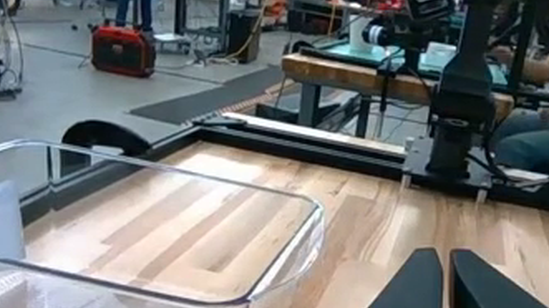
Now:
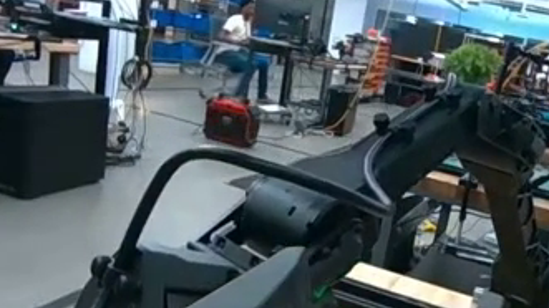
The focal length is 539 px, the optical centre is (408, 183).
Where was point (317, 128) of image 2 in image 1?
[219, 56]
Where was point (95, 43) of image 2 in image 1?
out of view
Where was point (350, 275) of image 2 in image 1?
[282, 128]
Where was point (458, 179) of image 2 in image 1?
[376, 70]
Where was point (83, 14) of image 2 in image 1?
out of view
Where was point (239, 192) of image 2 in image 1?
[144, 121]
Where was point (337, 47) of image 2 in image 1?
out of view
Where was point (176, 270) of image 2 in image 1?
moved
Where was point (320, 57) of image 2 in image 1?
out of view
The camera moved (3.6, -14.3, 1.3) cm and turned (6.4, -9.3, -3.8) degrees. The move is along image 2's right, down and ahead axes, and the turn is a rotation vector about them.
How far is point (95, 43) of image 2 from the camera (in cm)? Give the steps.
Same point in image 1: out of view, so can't triangulate
Depth by eye ≈ 378.6 cm
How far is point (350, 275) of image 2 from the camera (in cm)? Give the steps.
Same point in image 1: (282, 128)
Lens distortion: small
Corrected for the turn = (282, 128) rotated by (-6.4, 9.3, 3.8) degrees = (374, 184)
Parallax in y = 184 - 275 = -91 px
Pixels from centre = 184 - 183 = 1 px
Depth = (focal length · move down - pixels from centre · move ahead) / parallax = (539 · (-14.3) - 1 · 1.3) / (-91) = (-7707.7 - 1.3) / (-91) = -7709 / (-91) = 84.7 cm
